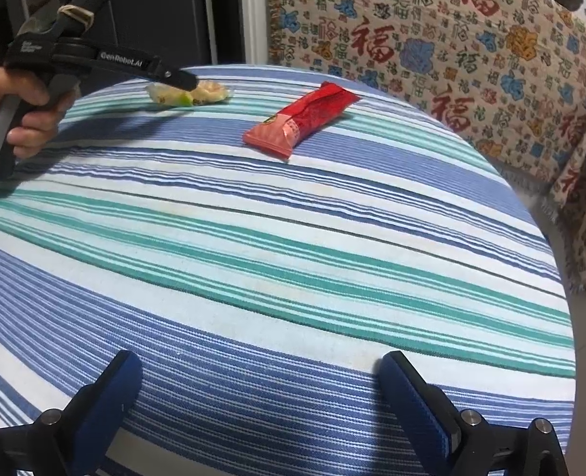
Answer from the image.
1. 40 cm — is the point at column 412, row 157 closer than that to the camera?
Yes
2. What's the camera's distance to the point at column 79, row 79? I need it in centimetres. Roughly is fine. Leave out the unit.
18
3. As seen in the photo, which lies farther from the camera: the point at column 348, row 92 or the point at column 402, row 450?
point at column 348, row 92
4. Range to the point at column 264, row 141? I need it in centimetres. Roughly is fine. Leave out the unit.
22
5. Estimate how far the point at column 402, row 450 lies from the point at column 412, row 157 in the physical scene. I need it in centimetres. Roughly is fine. Leave out the unit.
22
6. How far does the point at column 225, row 102 lie from the point of view of this shot? I need it in centimetres. Roughly is fine. Leave out the unit.
29
7. distance from camera to the point at column 95, row 407? I need it in centimetres. Roughly is fine. Leave out the unit.
6
